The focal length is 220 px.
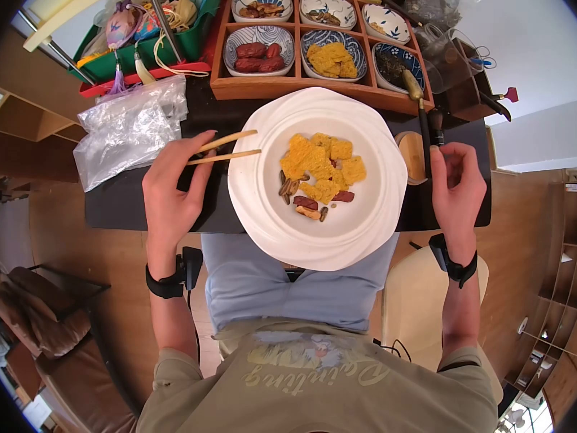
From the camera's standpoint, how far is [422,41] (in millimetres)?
276

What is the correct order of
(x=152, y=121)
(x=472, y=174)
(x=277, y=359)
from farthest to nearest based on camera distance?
(x=277, y=359) → (x=152, y=121) → (x=472, y=174)

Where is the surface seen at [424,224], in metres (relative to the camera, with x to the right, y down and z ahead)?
(0.258, 0.016, 0.367)

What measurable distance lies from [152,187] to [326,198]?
20.4cm

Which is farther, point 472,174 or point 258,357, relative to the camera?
point 258,357

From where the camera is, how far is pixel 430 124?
307mm

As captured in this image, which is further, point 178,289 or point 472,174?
point 178,289

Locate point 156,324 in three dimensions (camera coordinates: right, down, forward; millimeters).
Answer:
(-215, 176, 283)

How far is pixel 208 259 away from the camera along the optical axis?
0.506 meters

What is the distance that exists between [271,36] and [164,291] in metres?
0.390

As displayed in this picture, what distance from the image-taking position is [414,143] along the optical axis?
0.287 metres

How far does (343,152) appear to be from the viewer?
0.270 metres

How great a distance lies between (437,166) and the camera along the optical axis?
0.227m

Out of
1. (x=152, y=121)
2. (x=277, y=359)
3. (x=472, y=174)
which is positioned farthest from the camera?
(x=277, y=359)

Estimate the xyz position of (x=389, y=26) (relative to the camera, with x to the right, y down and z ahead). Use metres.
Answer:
(0.187, -0.358, 0.269)

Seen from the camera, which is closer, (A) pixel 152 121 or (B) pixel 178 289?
(A) pixel 152 121

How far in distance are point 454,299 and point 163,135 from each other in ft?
1.727

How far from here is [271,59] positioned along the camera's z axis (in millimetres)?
234

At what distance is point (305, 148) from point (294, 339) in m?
0.292

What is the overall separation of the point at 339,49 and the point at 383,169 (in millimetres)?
192

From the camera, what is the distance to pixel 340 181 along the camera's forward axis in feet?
0.910

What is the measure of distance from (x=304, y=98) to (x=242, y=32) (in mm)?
140

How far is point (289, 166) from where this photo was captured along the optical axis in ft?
0.875
